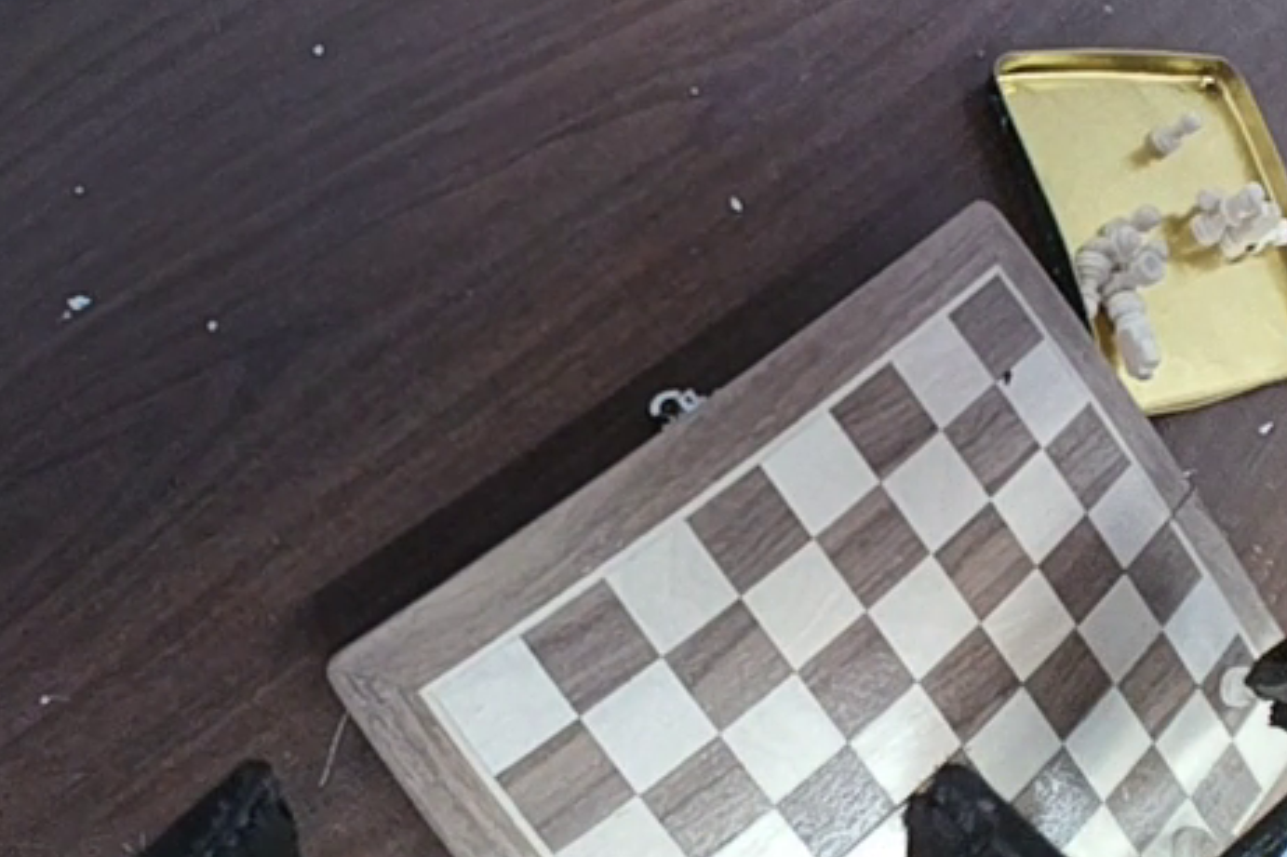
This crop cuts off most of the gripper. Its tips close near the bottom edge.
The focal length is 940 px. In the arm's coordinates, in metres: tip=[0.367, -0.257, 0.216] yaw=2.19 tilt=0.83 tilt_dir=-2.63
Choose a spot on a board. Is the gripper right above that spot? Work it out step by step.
Board: at (919, 545)
Where the gripper would land: (531, 752)
Gap right in the picture ≈ 0.125 m
Gap up in the picture ≈ 0.064 m
Picture right, in the arm's axes = (cos(yaw), sin(yaw)) = (cos(2.19), sin(2.19)) = (-0.580, 0.814)
Picture up, in the arm's axes = (-sin(yaw), cos(yaw)) = (-0.814, -0.580)
Move = gap right × picture right + gap up × picture up = 0.125 × (-0.580, 0.814) + 0.064 × (-0.814, -0.580) = (-0.125, 0.065) m
Goal = tip + move = (0.367, -0.257) + (-0.125, 0.065) = (0.242, -0.192) m
Distance to move = √((-0.125)² + 0.065²) = 0.141 m
Lined up (within 0.02 m)? 0.141 ≥ 0.02, so no
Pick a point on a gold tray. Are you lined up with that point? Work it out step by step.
Gold tray: at (1254, 322)
Where the gripper would land: (531, 752)
Gap right in the picture ≈ 0.339 m
Gap up in the picture ≈ 0.169 m
Picture right, in the arm's axes = (cos(yaw), sin(yaw)) = (cos(2.19), sin(2.19)) = (-0.580, 0.814)
Picture up, in the arm's axes = (-sin(yaw), cos(yaw)) = (-0.814, -0.580)
Move = gap right × picture right + gap up × picture up = 0.339 × (-0.580, 0.814) + 0.169 × (-0.814, -0.580) = (-0.334, 0.178) m
Goal = tip + move = (0.367, -0.257) + (-0.334, 0.178) = (0.033, -0.079) m
Distance to move = √((-0.334)² + 0.178²) = 0.378 m
Lined up (within 0.02 m)? 0.378 ≥ 0.02, so no
